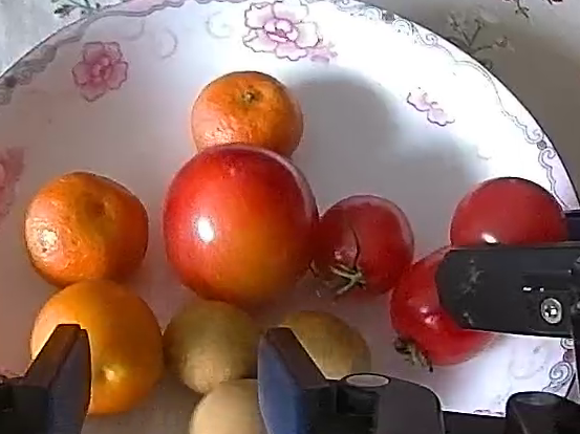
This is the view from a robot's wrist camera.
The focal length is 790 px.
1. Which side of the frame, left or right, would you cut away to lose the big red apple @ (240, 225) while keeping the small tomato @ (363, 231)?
left
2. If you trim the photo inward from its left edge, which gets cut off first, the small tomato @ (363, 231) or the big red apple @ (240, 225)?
the big red apple
